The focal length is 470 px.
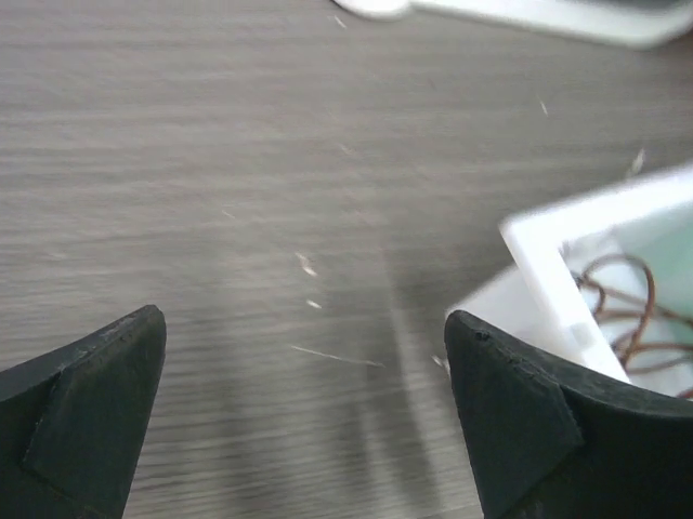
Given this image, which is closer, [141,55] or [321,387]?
[321,387]

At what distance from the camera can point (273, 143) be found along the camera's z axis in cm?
21.9

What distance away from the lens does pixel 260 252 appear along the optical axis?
197mm

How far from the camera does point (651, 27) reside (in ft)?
0.929

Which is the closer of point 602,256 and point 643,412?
point 643,412

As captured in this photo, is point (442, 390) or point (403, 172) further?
point (403, 172)

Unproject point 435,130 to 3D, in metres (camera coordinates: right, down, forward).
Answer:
(0.045, -0.065, 0.240)

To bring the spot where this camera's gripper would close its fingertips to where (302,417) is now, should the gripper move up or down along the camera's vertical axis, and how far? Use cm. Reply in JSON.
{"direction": "down", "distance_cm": 4.1}

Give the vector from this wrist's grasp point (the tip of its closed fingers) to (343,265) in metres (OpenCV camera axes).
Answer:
(0.012, -0.016, 0.053)

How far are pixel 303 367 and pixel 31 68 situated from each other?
189 mm

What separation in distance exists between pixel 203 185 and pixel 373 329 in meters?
0.097

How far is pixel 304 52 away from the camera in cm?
24.4

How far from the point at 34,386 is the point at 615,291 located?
0.227m

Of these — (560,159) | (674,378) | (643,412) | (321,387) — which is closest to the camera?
(643,412)

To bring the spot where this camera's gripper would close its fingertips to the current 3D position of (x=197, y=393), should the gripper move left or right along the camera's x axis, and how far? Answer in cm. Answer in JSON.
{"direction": "left", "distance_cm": 4.2}

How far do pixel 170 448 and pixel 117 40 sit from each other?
0.639 feet

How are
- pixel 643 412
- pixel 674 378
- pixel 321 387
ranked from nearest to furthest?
pixel 643 412, pixel 321 387, pixel 674 378

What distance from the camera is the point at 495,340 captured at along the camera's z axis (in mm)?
116

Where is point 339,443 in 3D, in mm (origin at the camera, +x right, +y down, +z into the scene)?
(-3, 69, 173)

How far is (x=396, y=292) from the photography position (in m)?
0.201

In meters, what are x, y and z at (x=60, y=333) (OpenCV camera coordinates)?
(-0.108, 0.028, 0.168)

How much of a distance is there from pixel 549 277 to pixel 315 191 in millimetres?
115

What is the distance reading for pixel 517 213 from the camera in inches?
9.02

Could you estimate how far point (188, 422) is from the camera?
166mm

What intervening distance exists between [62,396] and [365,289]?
13.1cm

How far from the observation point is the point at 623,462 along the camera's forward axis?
68 millimetres

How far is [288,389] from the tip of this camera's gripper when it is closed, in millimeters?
43
